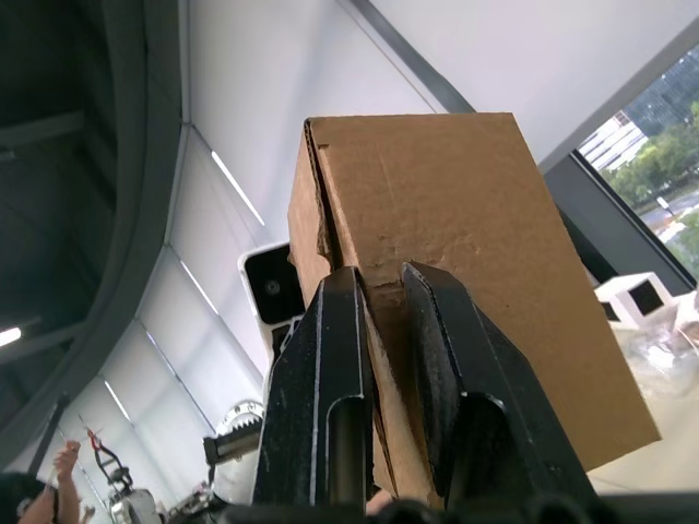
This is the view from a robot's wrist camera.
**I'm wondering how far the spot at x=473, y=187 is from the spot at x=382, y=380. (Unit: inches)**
2.3

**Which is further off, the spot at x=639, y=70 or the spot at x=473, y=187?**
spot at x=639, y=70

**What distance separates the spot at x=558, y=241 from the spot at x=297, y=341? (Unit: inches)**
3.4

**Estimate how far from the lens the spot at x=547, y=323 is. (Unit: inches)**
4.3

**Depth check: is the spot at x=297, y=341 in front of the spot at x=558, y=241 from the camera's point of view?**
Yep.

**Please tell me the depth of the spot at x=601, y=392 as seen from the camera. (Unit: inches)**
4.2

